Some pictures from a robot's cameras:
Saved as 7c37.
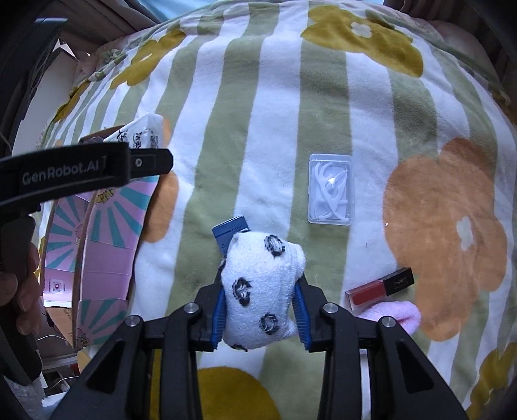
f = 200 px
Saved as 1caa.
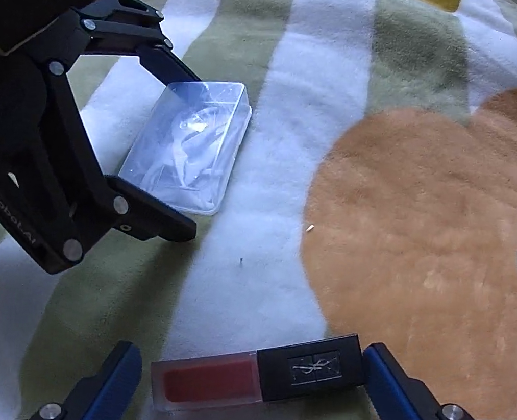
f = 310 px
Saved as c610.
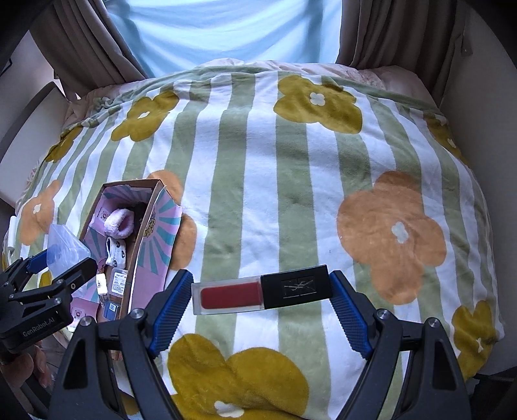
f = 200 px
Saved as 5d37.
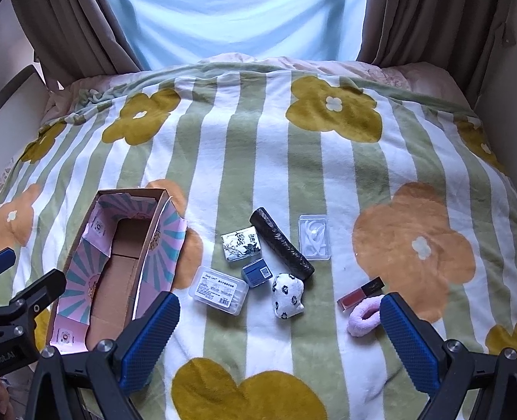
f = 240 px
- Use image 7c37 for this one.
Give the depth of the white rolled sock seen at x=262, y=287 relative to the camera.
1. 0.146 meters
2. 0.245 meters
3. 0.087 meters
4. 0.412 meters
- 3. 0.087 meters
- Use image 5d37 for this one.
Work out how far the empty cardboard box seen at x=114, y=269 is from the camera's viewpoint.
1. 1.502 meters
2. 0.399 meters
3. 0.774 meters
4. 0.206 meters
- 2. 0.399 meters
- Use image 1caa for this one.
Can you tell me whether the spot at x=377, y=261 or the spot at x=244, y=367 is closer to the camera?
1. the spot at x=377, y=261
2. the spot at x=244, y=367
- 2. the spot at x=244, y=367
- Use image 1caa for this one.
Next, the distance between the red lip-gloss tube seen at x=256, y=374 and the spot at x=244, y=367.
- 0.005 meters
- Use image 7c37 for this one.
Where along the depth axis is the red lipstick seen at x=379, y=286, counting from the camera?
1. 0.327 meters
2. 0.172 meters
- 2. 0.172 meters
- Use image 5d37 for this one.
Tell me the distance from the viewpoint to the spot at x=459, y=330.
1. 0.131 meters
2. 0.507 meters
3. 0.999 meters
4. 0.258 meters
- 4. 0.258 meters
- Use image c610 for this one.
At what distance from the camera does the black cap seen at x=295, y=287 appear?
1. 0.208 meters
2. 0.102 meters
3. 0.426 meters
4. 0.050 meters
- 2. 0.102 meters
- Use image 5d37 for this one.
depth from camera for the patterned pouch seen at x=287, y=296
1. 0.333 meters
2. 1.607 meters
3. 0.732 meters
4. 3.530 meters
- 1. 0.333 meters
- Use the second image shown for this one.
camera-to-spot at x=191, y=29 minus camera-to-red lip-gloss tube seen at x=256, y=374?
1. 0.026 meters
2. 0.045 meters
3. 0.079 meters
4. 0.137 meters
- 4. 0.137 meters
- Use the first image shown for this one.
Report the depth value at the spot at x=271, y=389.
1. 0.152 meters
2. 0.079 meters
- 1. 0.152 meters
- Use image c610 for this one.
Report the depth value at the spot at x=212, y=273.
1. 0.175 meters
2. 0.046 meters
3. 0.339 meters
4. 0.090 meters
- 3. 0.339 meters
